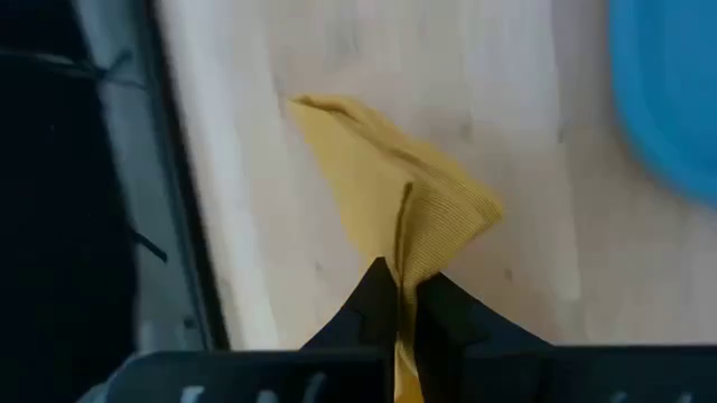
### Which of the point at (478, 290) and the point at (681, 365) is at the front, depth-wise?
the point at (681, 365)

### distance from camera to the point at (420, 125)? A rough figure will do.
around 211 mm

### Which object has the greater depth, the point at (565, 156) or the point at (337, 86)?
the point at (337, 86)

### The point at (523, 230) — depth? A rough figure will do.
around 189 mm

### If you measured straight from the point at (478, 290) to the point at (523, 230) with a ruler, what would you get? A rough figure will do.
around 42 mm

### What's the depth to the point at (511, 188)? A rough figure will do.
around 190 mm

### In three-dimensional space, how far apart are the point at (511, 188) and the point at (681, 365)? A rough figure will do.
around 165 mm

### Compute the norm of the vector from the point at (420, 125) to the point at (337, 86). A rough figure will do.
around 61 mm

